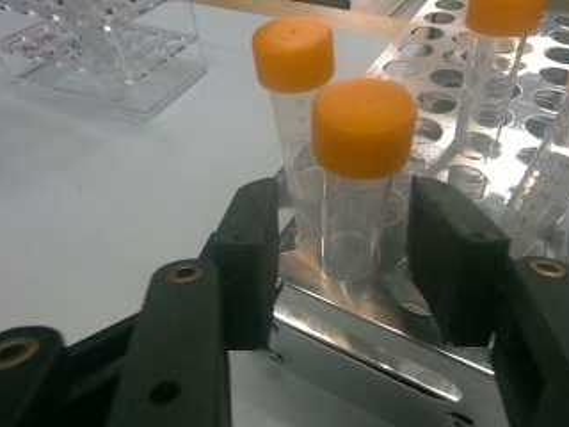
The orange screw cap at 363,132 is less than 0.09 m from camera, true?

yes

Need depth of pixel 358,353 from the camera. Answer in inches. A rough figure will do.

The camera is 5 in from pixel 358,353.

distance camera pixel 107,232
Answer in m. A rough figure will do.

Approximately 0.23 m.

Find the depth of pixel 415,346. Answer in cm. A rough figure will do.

Maybe 10 cm.

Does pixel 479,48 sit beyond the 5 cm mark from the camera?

yes

